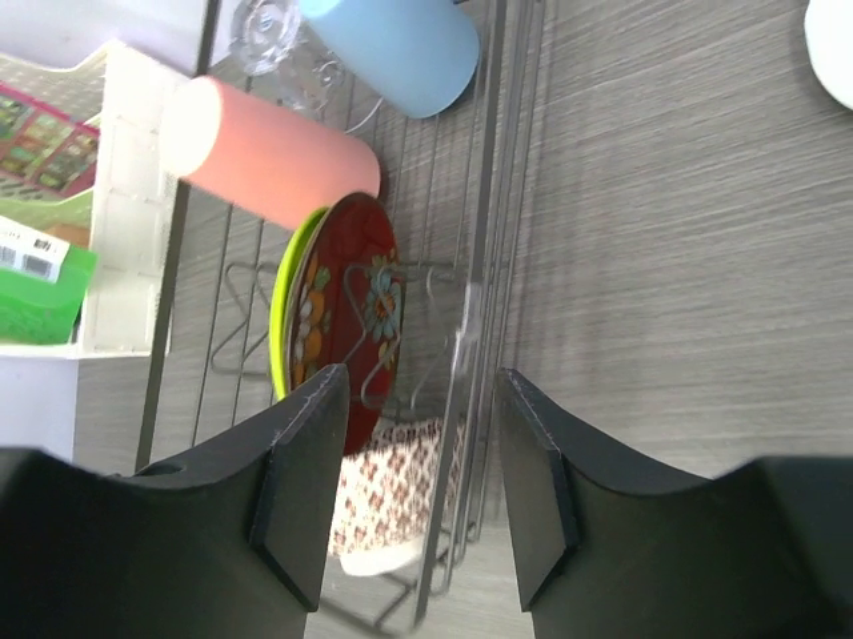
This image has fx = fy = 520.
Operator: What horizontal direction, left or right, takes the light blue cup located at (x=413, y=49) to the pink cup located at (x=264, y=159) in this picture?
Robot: left
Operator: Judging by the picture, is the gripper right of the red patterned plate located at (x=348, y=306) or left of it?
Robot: right
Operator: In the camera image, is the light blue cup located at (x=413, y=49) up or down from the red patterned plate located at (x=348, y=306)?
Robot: up
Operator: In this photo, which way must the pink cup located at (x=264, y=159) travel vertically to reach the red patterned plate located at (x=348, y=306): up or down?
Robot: down
